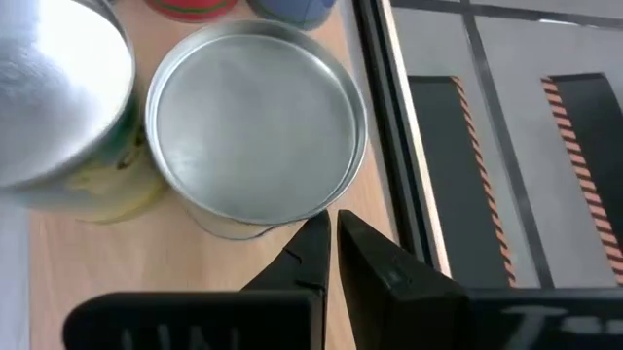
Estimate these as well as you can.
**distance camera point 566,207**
That's 54.0 inches.

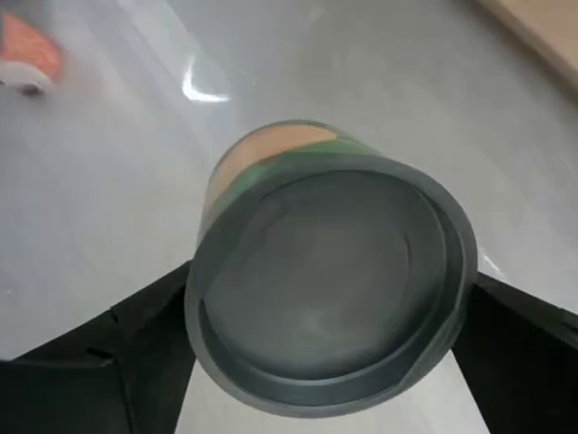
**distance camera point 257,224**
That's 3.3 inches.

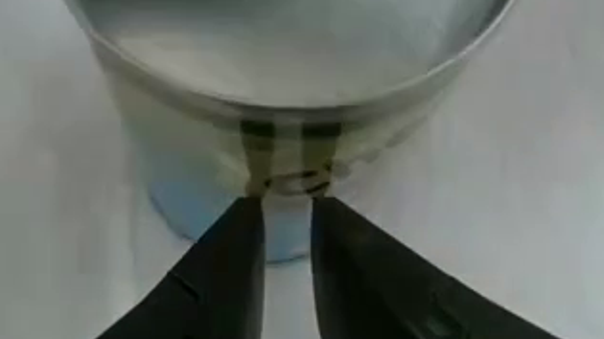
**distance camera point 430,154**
That's 7.2 inches.

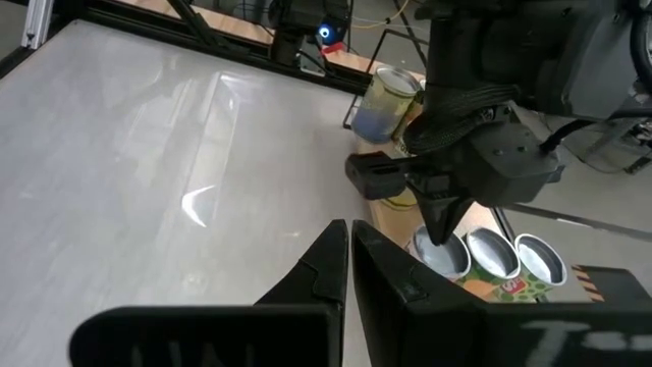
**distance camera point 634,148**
That's 120.6 inches.

